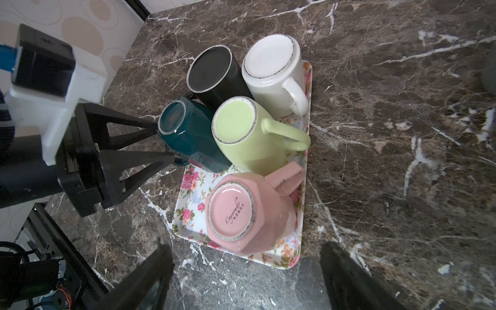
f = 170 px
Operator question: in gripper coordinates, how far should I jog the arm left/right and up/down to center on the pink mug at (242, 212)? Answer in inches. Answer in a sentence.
The alignment correction needed for the pink mug at (242, 212) in the gripper's frame is 0.2 inches left and 0.9 inches down.

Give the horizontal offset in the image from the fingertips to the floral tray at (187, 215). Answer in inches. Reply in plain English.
4.2 inches left to line up with the floral tray at (187, 215).

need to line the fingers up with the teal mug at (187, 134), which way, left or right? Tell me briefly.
Left!

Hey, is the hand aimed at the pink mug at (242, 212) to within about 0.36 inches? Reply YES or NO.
NO

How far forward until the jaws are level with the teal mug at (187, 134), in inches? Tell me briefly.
5.6 inches along the approach axis.

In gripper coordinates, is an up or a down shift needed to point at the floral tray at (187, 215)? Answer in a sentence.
In the gripper's frame, pointing straight at the floral tray at (187, 215) requires the gripper to move down.

